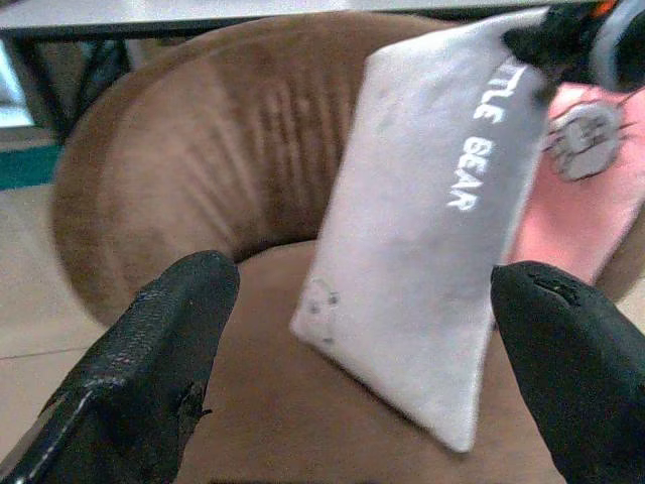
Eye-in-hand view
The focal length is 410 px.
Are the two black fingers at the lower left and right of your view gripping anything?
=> No, those two fingers are apart and not gripping anything.
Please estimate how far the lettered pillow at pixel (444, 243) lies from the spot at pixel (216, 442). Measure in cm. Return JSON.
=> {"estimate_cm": 35.9}
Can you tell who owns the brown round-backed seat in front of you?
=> No, I can't tell from the photo who owns the seat.
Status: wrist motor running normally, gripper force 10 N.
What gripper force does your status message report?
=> The status message reports a gripper force of 10 N.
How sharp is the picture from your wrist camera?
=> Somewhat blurry and grainy
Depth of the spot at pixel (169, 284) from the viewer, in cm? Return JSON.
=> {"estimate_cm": 7.7}
